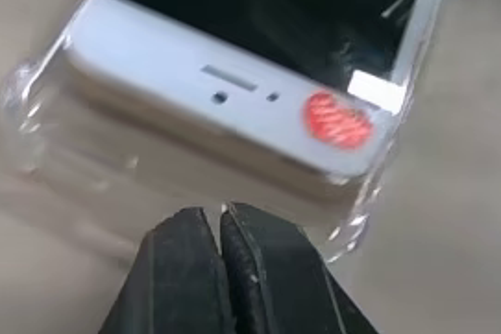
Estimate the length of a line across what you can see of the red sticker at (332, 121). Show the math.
Actual size: about 1.1 cm
Opposite edges: (303, 104), (365, 141)
Size in pixels = sqrt((365 - 303)^2 + (141 - 104)^2) = 72 px
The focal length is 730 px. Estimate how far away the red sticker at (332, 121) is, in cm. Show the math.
Depth = focal length * actual size / size in pixels = 730 * 1.1 / 72 = 11.2 cm
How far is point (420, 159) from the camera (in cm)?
12.0
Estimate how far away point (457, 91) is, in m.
0.130
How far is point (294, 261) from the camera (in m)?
0.080
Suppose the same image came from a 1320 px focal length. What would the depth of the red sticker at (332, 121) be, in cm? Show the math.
Depth = focal length * actual size / size in pixels = 1320 * 1.1 / 72 = 20.2 cm
